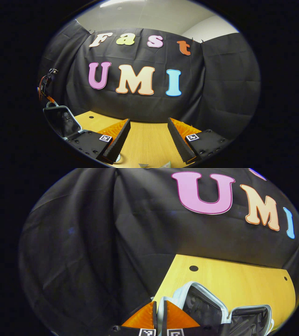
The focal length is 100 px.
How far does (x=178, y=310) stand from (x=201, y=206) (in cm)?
53.4

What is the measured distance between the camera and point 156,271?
773 mm

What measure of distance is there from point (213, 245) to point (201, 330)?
58.7 centimetres

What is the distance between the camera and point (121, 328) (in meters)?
0.058

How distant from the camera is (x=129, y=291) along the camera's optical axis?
0.722m

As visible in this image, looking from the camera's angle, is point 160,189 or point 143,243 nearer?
point 160,189

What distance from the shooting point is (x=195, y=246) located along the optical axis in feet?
1.876

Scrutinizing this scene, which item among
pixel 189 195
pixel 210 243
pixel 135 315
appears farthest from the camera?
pixel 210 243

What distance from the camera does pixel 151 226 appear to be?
613mm

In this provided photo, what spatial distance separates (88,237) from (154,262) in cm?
49.7

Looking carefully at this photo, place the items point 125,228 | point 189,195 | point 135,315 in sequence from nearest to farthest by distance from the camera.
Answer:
point 135,315
point 189,195
point 125,228

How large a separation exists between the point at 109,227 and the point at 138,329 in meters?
0.594

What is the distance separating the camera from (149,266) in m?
0.759

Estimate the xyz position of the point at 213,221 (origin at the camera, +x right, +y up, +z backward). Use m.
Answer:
(0.338, 0.204, -0.436)

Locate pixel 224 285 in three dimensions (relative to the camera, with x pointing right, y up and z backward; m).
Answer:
(0.366, -0.178, -0.353)

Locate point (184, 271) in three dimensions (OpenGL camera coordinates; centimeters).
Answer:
(19.1, -12.3, -50.9)

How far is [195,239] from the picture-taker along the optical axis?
21.57 inches

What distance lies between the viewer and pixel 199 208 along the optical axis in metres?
0.427

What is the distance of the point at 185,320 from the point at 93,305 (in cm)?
55.0

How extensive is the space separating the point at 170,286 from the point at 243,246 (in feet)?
1.744

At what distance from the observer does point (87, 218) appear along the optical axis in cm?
40.8

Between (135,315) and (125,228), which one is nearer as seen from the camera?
(135,315)
